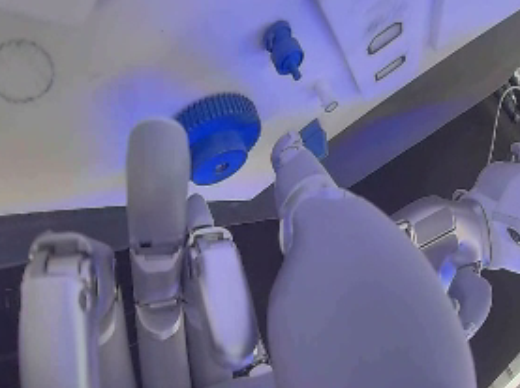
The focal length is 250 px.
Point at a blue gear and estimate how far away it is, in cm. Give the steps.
Pixel: (222, 130)
Opposite edges: (212, 95), (232, 173)
Span in pixels = √((232 − 212)² + (173 − 95)²) = 81 px
Real span ≈ 4.1 cm
Distance from the camera = focal length × real span ÷ span in pixels = 250 × 4.1 ÷ 81 = 12.7 cm
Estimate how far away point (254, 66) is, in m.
0.117
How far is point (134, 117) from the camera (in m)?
0.106
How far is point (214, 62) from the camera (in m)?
0.103
